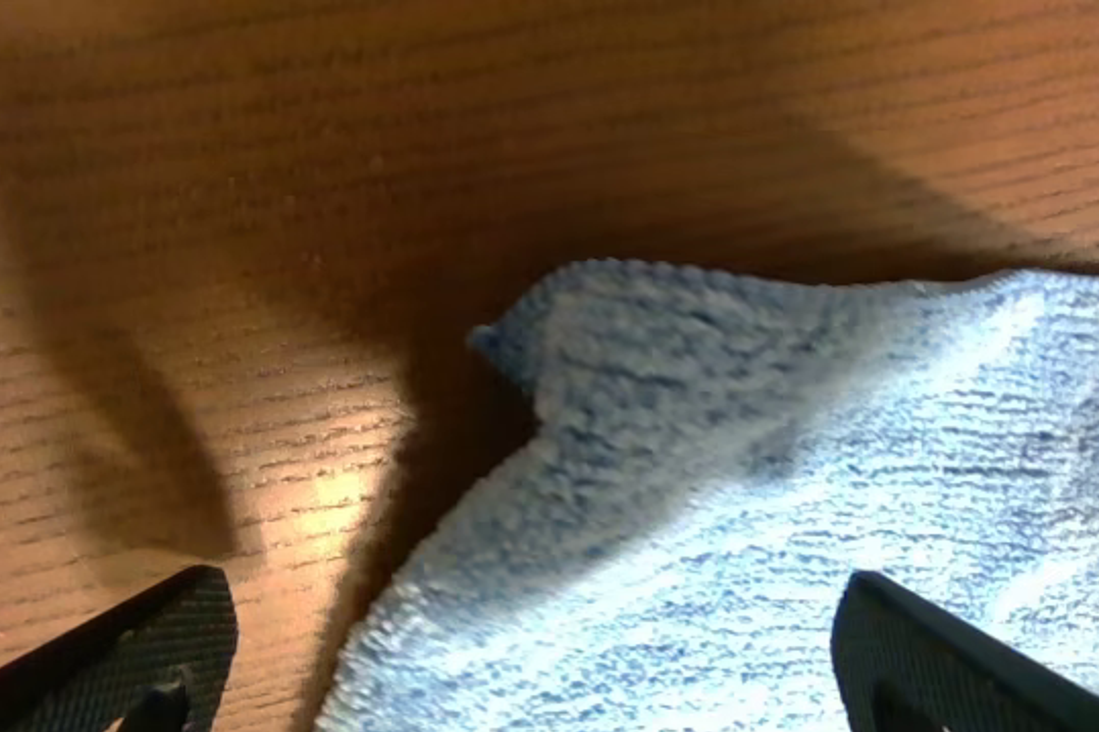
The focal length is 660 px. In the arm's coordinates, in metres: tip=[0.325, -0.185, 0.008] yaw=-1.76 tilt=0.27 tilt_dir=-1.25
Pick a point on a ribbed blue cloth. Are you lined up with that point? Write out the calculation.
Ribbed blue cloth: at (800, 435)
Spot straight below the gripper: (502, 552)
Error right in the image ~ 0.052 m
Error up in the image ~ 0.016 m
Image right, in the arm's axes = (cos(yaw), sin(yaw)) = (cos(-1.76), sin(-1.76)) = (-0.188, -0.982)
Image up, in the arm's axes = (-sin(yaw), cos(yaw)) = (0.982, -0.188)
Move = error right * image right + error up * image up = 0.052 * (-0.188, -0.982) + 0.016 * (0.982, -0.188) = (0.006, -0.054) m
New position = tip + move = (0.325, -0.185) + (0.006, -0.054) = (0.331, -0.239) m
Distance to move = sqrt(0.006**2 + (-0.054)**2) = 0.054 m
Lined up (within 0.02 m)? 0.054 >= 0.02, so no
